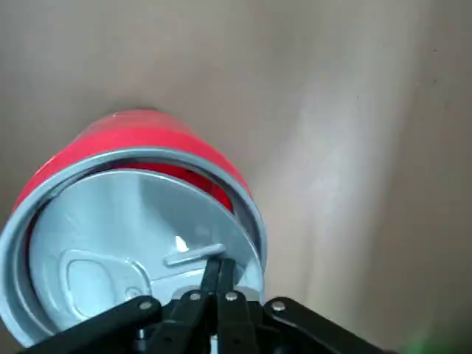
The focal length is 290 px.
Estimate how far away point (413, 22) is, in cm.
43.3
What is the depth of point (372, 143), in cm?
47.4
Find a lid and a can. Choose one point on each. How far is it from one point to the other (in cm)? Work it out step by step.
Lid: pixel (125, 234), depth ≈ 15.1 cm
Can: pixel (140, 144), depth ≈ 14.2 cm
Difference across the image ≈ 4.8 cm
Depth difference = 15.1 - 14.2 = 0.9 cm
Straight-line distance = sqrt(difference across the image^2 + depth difference^2) = sqrt(4.8^2 + 0.9^2) = 4.9 cm
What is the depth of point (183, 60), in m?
0.351
